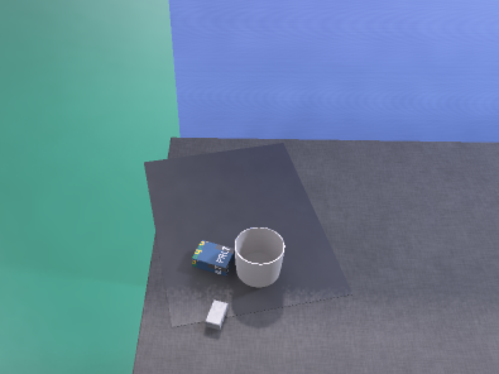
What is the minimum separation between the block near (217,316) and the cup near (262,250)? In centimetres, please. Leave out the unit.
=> 4.8
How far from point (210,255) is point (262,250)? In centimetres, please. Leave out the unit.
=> 7.9
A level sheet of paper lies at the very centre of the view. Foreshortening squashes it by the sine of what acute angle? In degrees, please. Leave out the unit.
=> 42
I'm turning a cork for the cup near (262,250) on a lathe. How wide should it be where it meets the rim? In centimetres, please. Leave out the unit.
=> 6.7
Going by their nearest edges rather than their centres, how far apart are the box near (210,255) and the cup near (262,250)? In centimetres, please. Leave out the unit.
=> 0.6
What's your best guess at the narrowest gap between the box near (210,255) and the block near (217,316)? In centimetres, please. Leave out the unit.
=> 5.2
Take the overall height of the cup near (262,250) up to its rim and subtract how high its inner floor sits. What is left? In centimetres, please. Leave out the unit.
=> 5.1
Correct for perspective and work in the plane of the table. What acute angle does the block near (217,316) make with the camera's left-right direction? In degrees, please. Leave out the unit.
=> 74
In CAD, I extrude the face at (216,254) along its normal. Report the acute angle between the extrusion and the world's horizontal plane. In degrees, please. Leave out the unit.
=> 90
